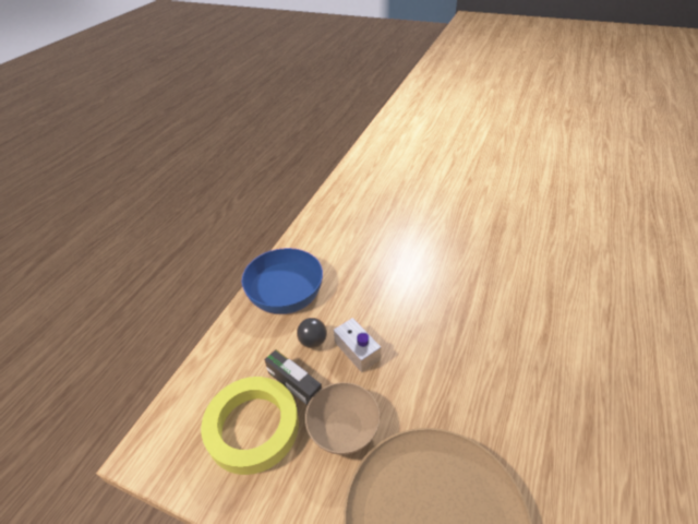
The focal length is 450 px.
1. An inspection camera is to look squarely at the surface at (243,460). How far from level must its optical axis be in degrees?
88 degrees
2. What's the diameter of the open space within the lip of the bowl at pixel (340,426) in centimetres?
9 cm
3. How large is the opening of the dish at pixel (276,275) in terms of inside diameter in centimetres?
12 cm
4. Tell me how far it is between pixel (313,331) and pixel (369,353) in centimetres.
8 cm
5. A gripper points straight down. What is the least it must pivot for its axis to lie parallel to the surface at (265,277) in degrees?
89 degrees
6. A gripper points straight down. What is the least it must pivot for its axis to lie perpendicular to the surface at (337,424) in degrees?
0 degrees
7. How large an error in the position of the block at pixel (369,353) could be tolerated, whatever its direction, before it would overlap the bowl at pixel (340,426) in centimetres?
3 cm
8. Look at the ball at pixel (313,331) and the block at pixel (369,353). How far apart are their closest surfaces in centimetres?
1 cm
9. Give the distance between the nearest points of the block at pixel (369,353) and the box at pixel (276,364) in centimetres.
6 cm
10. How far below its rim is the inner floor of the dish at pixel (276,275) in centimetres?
3 cm
